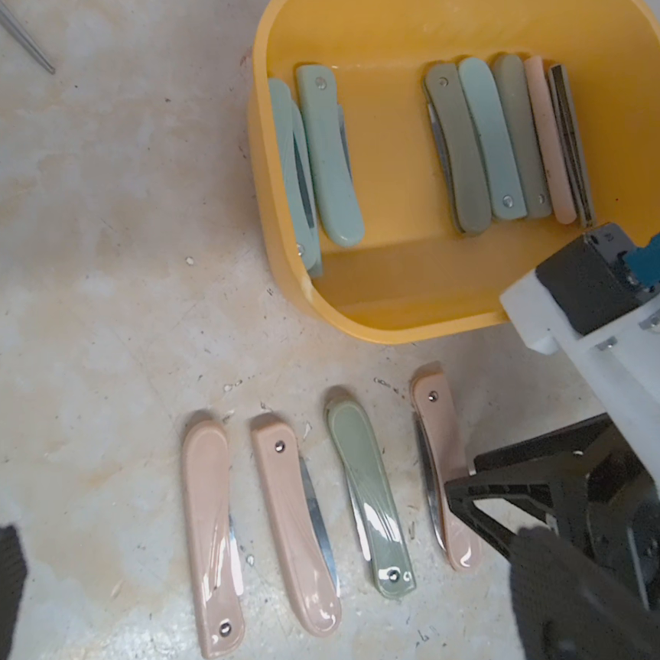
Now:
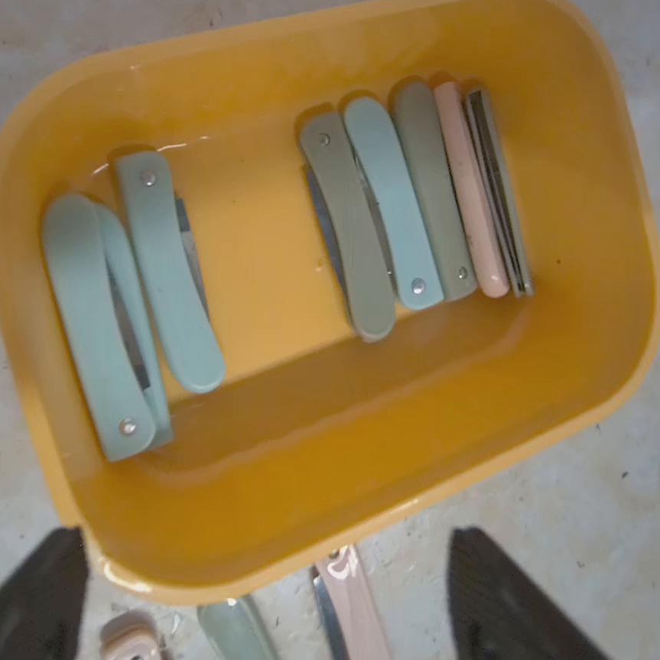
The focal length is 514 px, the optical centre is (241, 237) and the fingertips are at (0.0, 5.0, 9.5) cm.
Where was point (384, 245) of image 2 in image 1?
[484, 166]
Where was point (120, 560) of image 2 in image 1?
[318, 298]
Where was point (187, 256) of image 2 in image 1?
[343, 145]
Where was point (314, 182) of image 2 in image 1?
[434, 113]
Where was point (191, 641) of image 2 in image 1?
[317, 448]
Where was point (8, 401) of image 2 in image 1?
[204, 228]
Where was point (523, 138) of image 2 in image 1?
[592, 103]
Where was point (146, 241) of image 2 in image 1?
[316, 126]
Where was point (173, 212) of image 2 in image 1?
[336, 112]
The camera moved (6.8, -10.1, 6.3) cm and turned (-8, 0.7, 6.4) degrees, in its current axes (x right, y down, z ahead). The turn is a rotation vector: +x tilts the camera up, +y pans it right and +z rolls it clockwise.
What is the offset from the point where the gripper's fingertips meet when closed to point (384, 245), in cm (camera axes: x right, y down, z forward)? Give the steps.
In image 1: (484, 166)
Lens distortion: small
Without the rotation = (484, 166) rotated by (8, -0.7, -6.4) degrees = (471, 64)
Shift in y = 64 - 245 = -181 px
Pixels from centre = 64 - 237 = -173 px
Depth = (focal length × move down - pixels from centre × move ahead) / shift = (514 × (-10.1) - (-173) × 6.3) / (-181) = (-5191.4 - (-1089.9)) / (-181) = -4101.5 / (-181) = 22.7 cm
Right of the camera = (x - centre x) × depth / focal length = (384 - 241) × 22.7 / 514 = 6.3 cm
Down from the camera = (y - centre y) × depth / focal length = (245 - 237) × 22.7 / 514 = 0.4 cm
From the fingertips = (right, down, depth) - fingertips = (6.3, 0.4, 22.7) - (0.0, 5.0, 9.5) = (6.3, -4.6, 13.2) cm
Between the fingers? no
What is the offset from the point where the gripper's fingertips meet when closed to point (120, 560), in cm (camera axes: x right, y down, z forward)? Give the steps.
In image 1: (318, 298)
Lens distortion: small
Without the rotation = (318, 298) rotated by (8, -0.7, -6.4) degrees = (313, 218)
Shift in y = 218 - 560 = -342 px
Pixels from centre = 218 - 237 = -19 px
Depth = (focal length × move down - pixels from centre × move ahead) / shift = (514 × (-10.1) - (-19) × 6.3) / (-342) = (-5191.4 - (-119.7)) / (-342) = -5071.7 / (-342) = 14.8 cm
Right of the camera ≈ -3.5 cm
Down from the camera ≈ 8.7 cm
From the fingertips = (right, down, depth) - fingertips = (-3.5, 8.7, 14.8) - (0.0, 5.0, 9.5) = (-3.5, 3.7, 5.3) cm
Between the fingers? no
